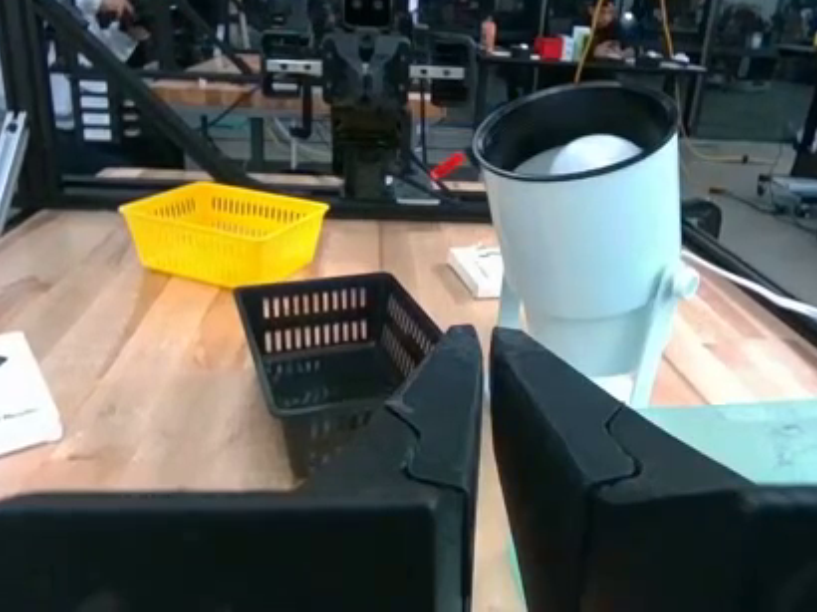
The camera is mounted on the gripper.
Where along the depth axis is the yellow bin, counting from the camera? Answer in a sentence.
The yellow bin sits 52.6 cm from the camera.
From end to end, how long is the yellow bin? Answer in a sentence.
End to end, the yellow bin spans about 16.2 cm.
